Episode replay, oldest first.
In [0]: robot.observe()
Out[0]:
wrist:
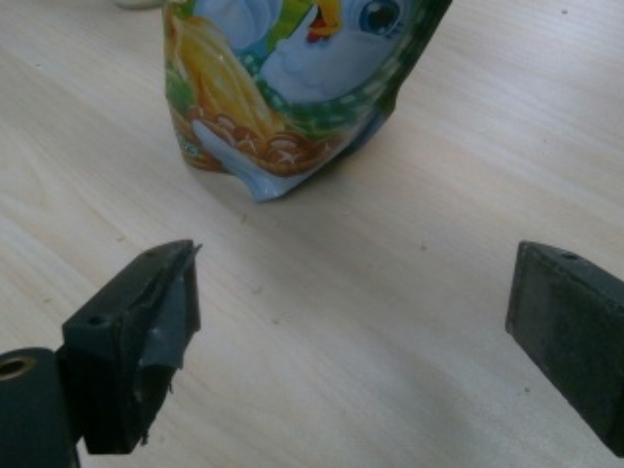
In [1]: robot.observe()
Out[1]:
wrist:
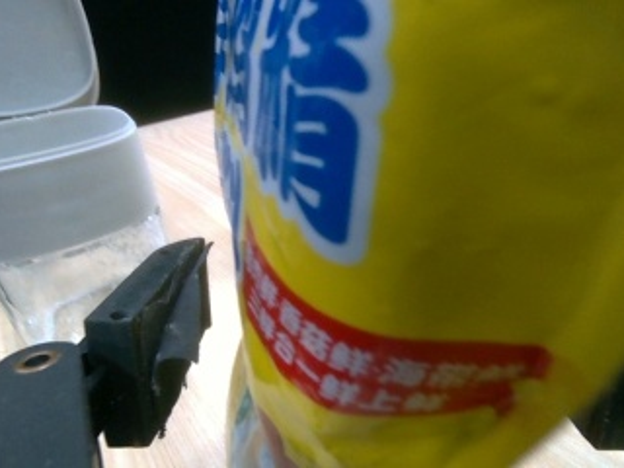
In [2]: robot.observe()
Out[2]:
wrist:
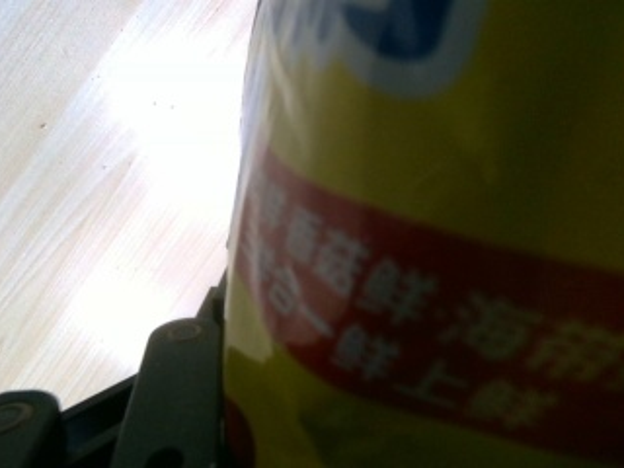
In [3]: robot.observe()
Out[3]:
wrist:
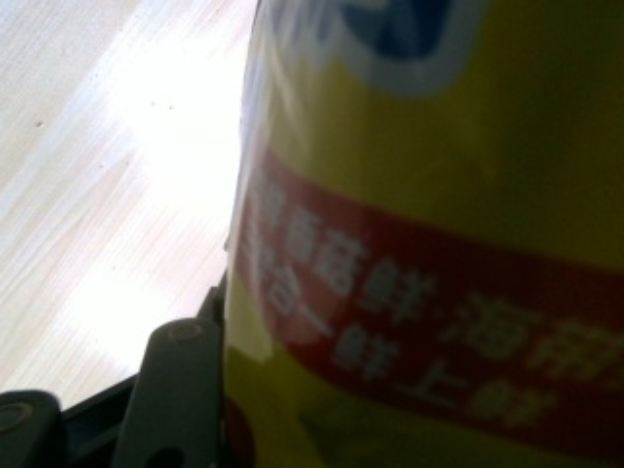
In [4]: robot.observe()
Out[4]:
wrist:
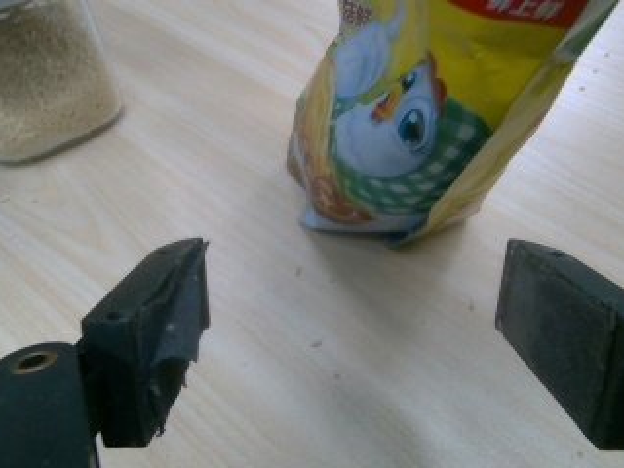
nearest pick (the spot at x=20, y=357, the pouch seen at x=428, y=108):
The spot at x=20, y=357
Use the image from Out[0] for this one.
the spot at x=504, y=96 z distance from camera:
8 inches
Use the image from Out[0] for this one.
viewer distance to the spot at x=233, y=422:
5 inches
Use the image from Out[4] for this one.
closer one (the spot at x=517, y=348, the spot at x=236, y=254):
The spot at x=517, y=348
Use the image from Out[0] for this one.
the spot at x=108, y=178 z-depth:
7 inches
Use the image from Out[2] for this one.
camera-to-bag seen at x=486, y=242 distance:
2 inches
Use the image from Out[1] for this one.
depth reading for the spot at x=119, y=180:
7 inches
